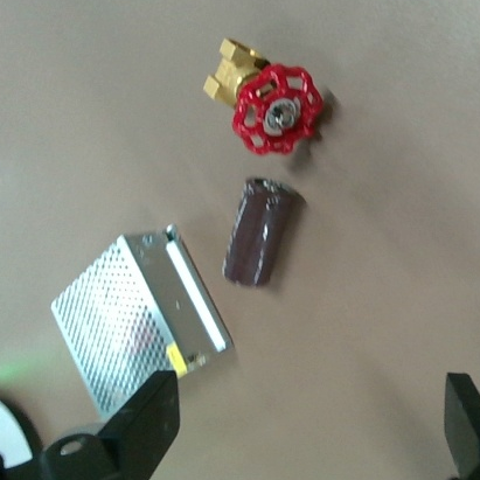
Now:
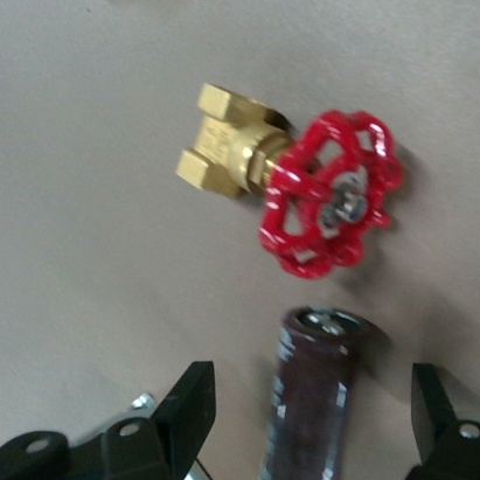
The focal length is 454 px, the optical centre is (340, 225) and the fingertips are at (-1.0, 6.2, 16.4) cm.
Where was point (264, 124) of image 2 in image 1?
[253, 66]
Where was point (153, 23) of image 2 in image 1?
out of view
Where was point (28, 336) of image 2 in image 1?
[107, 182]
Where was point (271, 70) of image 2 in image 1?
[267, 34]
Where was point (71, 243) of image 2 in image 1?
[139, 125]
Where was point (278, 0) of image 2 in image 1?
out of view
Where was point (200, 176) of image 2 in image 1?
[214, 92]
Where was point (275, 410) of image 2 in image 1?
[234, 228]
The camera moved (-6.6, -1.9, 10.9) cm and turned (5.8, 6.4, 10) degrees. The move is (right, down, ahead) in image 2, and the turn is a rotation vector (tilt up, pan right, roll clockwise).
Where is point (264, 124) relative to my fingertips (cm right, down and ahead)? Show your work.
In image 1: (253, 66)
Lens distortion: small
With the camera's turn undone = (253, 66) rotated by (-5.8, -6.4, -10) degrees = (180, 134)
Parallax in x = 180 - 264 = -84 px
Pixels from centre = 180 - 340 = -160 px
Depth = (focal length · move right - pixels from centre · move ahead) / parallax = (454 · (-6.6) - (-160) · 10.9) / (-84) = (-2996.4 - (-1744)) / (-84) = -1252.4 / (-84) = 14.9 cm
Right of the camera = (x - centre x) · depth / focal length = (264 - 340) · 14.9 / 454 = -2.5 cm
Down from the camera = (y - centre y) · depth / focal length = (124 - 225) · 14.9 / 454 = -3.3 cm
Offset = (right, down, depth) - fingertips = (-2.5, -3.3, 14.9) - (-1.0, 6.2, 16.4) = (-1.5, -9.5, -1.5) cm
Would the fingertips close on that exact spot? no
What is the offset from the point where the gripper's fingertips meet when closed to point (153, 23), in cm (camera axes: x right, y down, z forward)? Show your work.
In image 1: out of view, so can't triangulate
Estimated depth ≈ 18.2 cm
Right of the camera = (x - centre x) · depth / focal length = (153 - 340) · 18.2 / 454 = -7.5 cm
Down from the camera = (y - centre y) · depth / focal length = (23 - 225) · 18.2 / 454 = -8.1 cm
Offset = (right, down, depth) - fingertips = (-7.5, -8.1, 18.2) - (-1.0, 6.2, 16.4) = (-6.5, -14.3, 1.8) cm
Would the fingertips close on that exact spot? no
